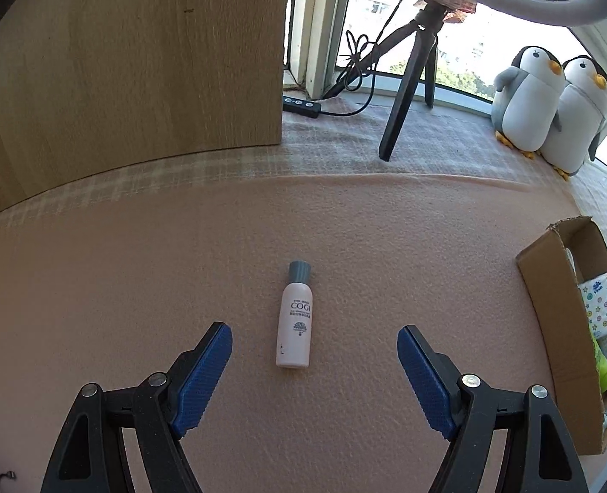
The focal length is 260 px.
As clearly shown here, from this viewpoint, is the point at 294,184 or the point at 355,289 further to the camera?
the point at 294,184

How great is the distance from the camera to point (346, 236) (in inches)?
8.98

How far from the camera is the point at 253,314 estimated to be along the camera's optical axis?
0.621ft

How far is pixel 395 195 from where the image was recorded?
0.846 ft

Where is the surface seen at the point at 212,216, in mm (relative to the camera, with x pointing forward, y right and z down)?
(229, -83, -27)

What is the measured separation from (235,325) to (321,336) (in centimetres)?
6.4

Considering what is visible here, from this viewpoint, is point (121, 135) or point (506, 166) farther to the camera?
point (506, 166)

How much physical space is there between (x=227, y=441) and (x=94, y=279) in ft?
0.60

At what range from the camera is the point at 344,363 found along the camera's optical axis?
175 millimetres

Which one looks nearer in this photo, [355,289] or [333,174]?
[355,289]

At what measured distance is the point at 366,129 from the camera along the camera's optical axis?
1.038 feet

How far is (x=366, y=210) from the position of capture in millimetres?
244

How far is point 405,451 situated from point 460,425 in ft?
0.46

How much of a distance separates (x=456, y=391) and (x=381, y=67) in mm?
459

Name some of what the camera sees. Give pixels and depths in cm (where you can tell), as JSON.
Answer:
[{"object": "box", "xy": [548, 326]}, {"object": "small pink bottle", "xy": [295, 320], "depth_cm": 17.0}, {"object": "wooden board", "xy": [122, 71]}]

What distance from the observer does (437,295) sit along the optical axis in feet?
0.68

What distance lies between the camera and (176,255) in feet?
0.68

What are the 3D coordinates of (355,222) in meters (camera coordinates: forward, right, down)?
(0.237, 0.048, -0.022)
